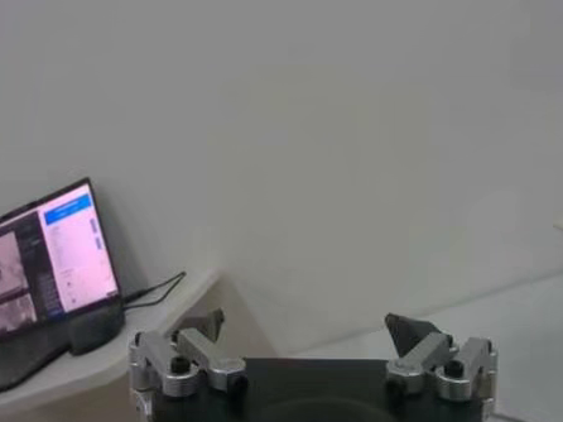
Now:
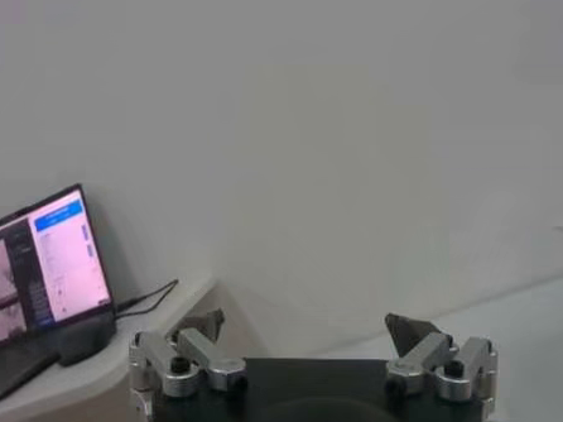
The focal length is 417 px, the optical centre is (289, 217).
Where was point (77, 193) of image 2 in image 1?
[86, 187]
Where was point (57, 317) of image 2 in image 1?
[67, 308]
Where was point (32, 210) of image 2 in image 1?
[42, 203]
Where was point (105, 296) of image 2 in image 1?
[113, 287]
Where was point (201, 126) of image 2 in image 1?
[207, 122]
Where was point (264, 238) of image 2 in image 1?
[268, 232]
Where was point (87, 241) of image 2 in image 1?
[96, 234]
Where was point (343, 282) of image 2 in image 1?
[346, 276]
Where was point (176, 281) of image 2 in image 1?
[183, 273]
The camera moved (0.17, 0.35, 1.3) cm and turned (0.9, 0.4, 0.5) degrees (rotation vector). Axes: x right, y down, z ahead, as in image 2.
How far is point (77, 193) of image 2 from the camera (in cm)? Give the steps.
Match in image 1: (86, 187)
Lens distortion: small
With the camera's turn undone = (86, 187) rotated by (-0.9, -0.4, -0.5) degrees = (82, 195)
Parallax in x = 82 - 77 = 5 px, too small to triangulate
Depth ≈ 74.6 cm
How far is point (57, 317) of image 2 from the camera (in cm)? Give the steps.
Match in image 1: (67, 308)
Lens distortion: small
With the camera's turn undone = (67, 308) rotated by (-0.9, -0.4, -0.5) degrees = (63, 317)
Parallax in x = 63 - 57 = 6 px, too small to triangulate
Depth ≈ 75.0 cm
